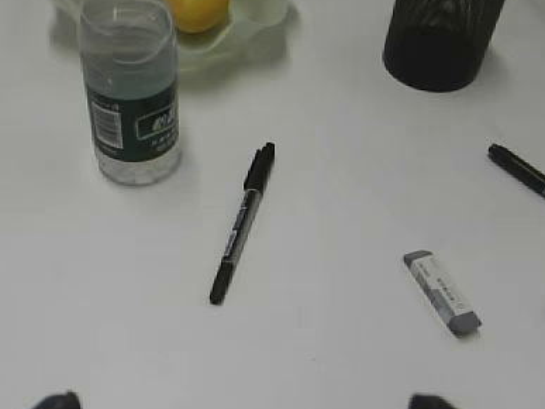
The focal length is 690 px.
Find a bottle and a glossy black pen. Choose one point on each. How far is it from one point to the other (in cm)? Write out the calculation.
Bottle: at (127, 28), depth ≈ 39.0 cm
Glossy black pen: at (258, 176), depth ≈ 47.4 cm
Gap across the image ≈ 10.6 cm
Depth gap = 47.4 − 39.0 = 8.4 cm
Total distance = √(gap across the image² + depth gap²) = √(10.6² + 8.4²) = 13.5 cm
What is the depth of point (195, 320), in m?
0.413
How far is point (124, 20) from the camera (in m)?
0.388
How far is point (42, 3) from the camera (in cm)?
61.0
